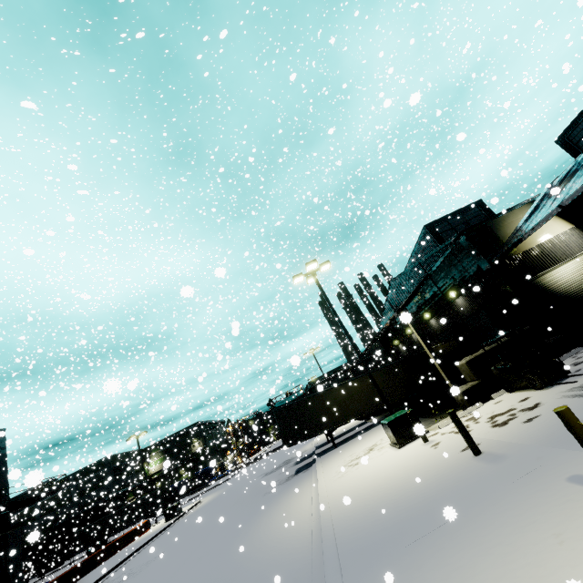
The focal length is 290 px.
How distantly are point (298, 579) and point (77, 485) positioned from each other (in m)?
83.5

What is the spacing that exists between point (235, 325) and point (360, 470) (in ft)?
33.8

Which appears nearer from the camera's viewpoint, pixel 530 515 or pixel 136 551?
pixel 530 515

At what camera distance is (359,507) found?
820 centimetres

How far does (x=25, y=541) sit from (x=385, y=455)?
89804 millimetres

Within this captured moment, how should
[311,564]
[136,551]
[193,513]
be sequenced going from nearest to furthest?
[311,564] < [136,551] < [193,513]

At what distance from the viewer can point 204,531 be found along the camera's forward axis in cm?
1741

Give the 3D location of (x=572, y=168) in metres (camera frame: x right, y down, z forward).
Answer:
(14.47, -6.35, 15.01)

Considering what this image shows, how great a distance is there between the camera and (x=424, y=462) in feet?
29.9

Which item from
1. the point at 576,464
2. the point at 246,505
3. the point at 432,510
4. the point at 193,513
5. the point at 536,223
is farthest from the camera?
the point at 193,513

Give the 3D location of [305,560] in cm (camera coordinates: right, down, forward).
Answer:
(36, 687, 744)

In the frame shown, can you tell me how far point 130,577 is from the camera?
51.3 ft

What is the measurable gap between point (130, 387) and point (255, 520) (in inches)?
508

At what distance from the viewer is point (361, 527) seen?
22.8ft

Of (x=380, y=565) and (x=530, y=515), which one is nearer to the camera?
(x=530, y=515)

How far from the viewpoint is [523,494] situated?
201 inches

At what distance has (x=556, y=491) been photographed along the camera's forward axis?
4.74 m

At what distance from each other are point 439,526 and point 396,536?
943mm

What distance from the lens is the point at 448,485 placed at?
6832mm

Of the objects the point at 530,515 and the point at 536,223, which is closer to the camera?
the point at 530,515

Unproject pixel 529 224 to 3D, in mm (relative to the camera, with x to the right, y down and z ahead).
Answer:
(11766, -3307, 14398)

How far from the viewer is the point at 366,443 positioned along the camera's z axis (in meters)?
16.9

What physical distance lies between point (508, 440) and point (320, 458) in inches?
568
